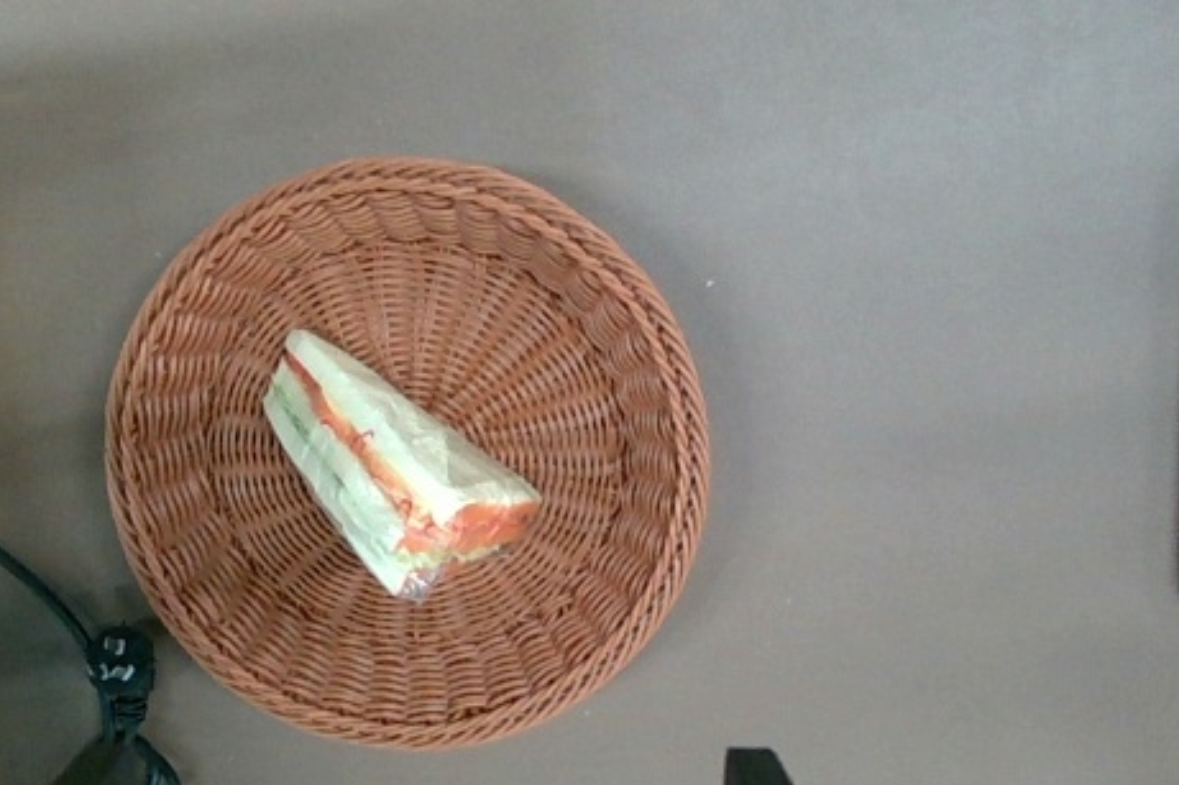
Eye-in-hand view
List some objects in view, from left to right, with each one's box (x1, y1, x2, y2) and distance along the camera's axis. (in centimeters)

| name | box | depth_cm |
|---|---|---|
| brown wicker basket | [107, 159, 708, 749] | 49.9 |
| wrapped sandwich | [263, 330, 540, 598] | 41.3 |

